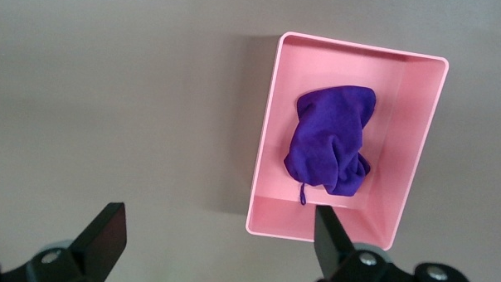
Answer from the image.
Prompt: Would the cloth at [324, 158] remain out ahead of the end effector after it moves 5.8 inches forward? Write 1 for yes and 0 for no.
Response: 1

Prompt: What's the lateral misalignment of the cloth relative to the jaws in inches? A rough figure will do. Use a full sentence.
Response: The lateral move that lines the hand up with the cloth is 6 inches to the right.

